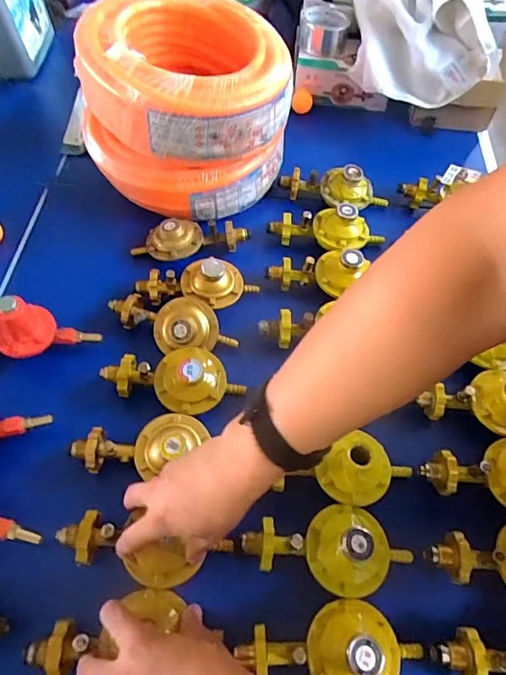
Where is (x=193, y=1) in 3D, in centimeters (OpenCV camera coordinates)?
(-8.5, -47.7, 64.6)

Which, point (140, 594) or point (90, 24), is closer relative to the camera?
point (140, 594)

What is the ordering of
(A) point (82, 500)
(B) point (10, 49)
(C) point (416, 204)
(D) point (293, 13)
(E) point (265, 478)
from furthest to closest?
(D) point (293, 13) > (B) point (10, 49) > (C) point (416, 204) > (A) point (82, 500) > (E) point (265, 478)

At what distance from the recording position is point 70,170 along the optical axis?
0.781 metres

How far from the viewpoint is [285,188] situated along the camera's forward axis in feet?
2.451

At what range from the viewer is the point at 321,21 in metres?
0.814

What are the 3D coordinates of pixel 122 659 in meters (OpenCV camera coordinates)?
(-0.098, 0.243, 0.358)

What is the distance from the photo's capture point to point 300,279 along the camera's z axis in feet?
2.113

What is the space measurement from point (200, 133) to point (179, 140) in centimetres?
3.1

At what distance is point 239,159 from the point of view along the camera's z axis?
637 mm

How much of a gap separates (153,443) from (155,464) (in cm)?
2.3

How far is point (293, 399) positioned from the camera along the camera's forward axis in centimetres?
32.3

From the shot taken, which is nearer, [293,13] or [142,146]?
[142,146]

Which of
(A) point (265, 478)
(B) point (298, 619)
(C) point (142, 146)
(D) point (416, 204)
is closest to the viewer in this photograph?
(A) point (265, 478)

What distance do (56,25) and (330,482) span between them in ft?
3.653

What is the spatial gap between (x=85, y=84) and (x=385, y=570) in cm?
68.1

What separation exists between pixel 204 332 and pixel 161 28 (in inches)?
18.14

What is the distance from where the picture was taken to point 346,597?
0.446m

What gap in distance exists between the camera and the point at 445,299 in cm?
25.9

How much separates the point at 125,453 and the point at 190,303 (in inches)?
7.78

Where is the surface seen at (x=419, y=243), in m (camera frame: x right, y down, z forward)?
(0.097, -0.055, 0.266)

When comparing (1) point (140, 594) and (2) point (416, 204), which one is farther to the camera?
(2) point (416, 204)

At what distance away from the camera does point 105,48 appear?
0.575 meters
